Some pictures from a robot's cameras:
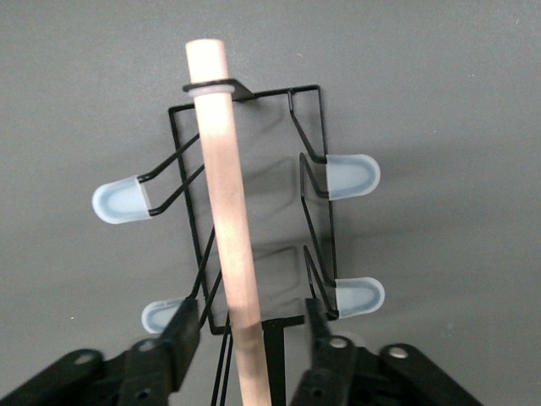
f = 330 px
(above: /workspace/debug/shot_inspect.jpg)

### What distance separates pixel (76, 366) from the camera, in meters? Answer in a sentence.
The depth at pixel (76, 366) is 0.102 m.

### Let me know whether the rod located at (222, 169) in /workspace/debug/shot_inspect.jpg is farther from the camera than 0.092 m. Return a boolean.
true

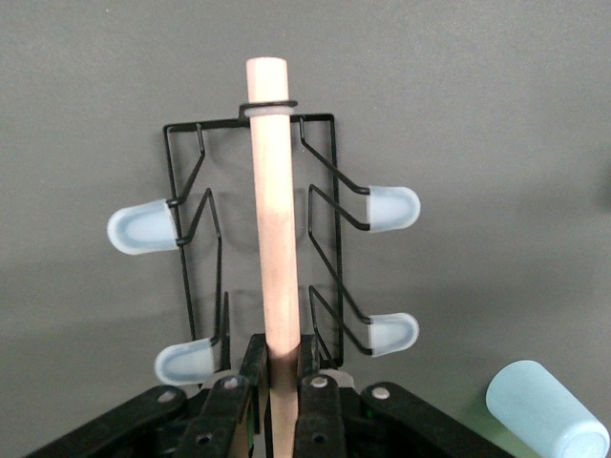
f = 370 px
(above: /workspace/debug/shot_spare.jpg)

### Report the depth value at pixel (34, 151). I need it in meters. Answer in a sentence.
Pixel (34, 151) appears at a camera distance of 0.275 m.

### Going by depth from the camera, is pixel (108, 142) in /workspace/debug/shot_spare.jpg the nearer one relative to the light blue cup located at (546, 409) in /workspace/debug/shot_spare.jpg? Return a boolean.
true

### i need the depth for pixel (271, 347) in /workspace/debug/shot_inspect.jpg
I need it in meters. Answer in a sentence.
The z-distance from the camera to pixel (271, 347) in /workspace/debug/shot_inspect.jpg is 0.322 m.

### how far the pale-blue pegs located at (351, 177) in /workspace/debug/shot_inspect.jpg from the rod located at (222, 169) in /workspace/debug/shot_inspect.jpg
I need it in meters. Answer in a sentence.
The distance separating the pale-blue pegs located at (351, 177) in /workspace/debug/shot_inspect.jpg and the rod located at (222, 169) in /workspace/debug/shot_inspect.jpg is roughly 0.060 m.

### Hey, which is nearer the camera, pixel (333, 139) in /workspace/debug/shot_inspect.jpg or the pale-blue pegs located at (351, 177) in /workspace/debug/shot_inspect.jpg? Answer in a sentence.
Of pixel (333, 139) in /workspace/debug/shot_inspect.jpg and the pale-blue pegs located at (351, 177) in /workspace/debug/shot_inspect.jpg, nearest the camera position is the pale-blue pegs located at (351, 177) in /workspace/debug/shot_inspect.jpg.

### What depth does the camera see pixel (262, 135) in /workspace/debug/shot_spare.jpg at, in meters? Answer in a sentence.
Seen from the camera, pixel (262, 135) in /workspace/debug/shot_spare.jpg lies at a depth of 0.125 m.

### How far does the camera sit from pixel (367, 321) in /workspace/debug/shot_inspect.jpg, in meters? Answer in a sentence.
Along the camera's viewing axis, pixel (367, 321) in /workspace/debug/shot_inspect.jpg is 0.342 m out.

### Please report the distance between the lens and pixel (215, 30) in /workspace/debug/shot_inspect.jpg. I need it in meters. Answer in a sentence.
The estimated depth of pixel (215, 30) in /workspace/debug/shot_inspect.jpg from the camera is 0.270 m.

